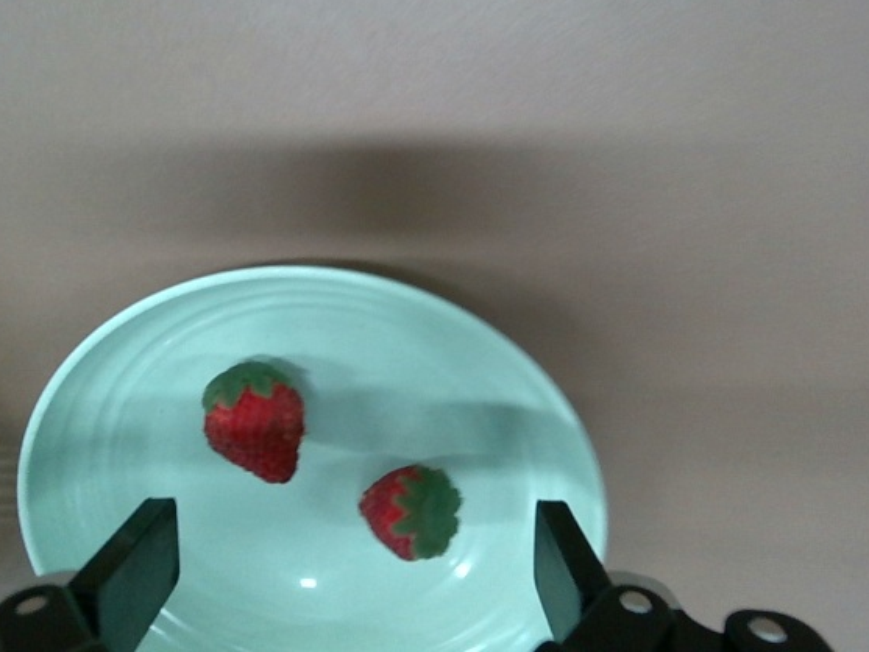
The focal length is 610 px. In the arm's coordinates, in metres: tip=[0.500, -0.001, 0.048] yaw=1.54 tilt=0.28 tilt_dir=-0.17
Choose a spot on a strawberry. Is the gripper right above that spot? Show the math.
Strawberry: at (255, 411)
Spot straight below the gripper: (372, 409)
Offset right in the picture ≈ -0.033 m
Offset up in the picture ≈ 0.015 m
Picture right, in the arm's axes = (cos(yaw), sin(yaw)) = (cos(1.54), sin(1.54)) = (0.031, 1.000)
Picture up, in the arm's axes = (-sin(yaw), cos(yaw)) = (-1.000, 0.031)
Move = offset right · picture right + offset up · picture up = -0.033 · (0.031, 1.000) + 0.015 · (-1.000, 0.031) = (-0.016, -0.033) m
New position = tip + move = (0.500, -0.001) + (-0.016, -0.033) = (0.484, -0.034) m
Length of the move = √((-0.016)² + (-0.033)²) = 0.037 m
Lined up (within 0.02 m)? 0.037 ≥ 0.02, so no
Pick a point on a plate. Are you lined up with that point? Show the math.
Plate: at (407, 379)
Spot straight below the gripper: (372, 409)
Offset right in the picture ≈ 0.013 m
Offset up in the picture ≈ 0.012 m
Picture right, in the arm's axes = (cos(yaw), sin(yaw)) = (cos(1.54), sin(1.54)) = (0.031, 1.000)
Picture up, in the arm's axes = (-sin(yaw), cos(yaw)) = (-1.000, 0.031)
Move = offset right · picture right + offset up · picture up = 0.013 · (0.031, 1.000) + 0.012 · (-1.000, 0.031) = (-0.012, 0.013) m
New position = tip + move = (0.500, -0.001) + (-0.012, 0.013) = (0.488, 0.012) m
Length of the move = √((-0.012)² + 0.013²) = 0.018 m
Lined up (within 0.02 m)? 0.018 < 0.02, so yes
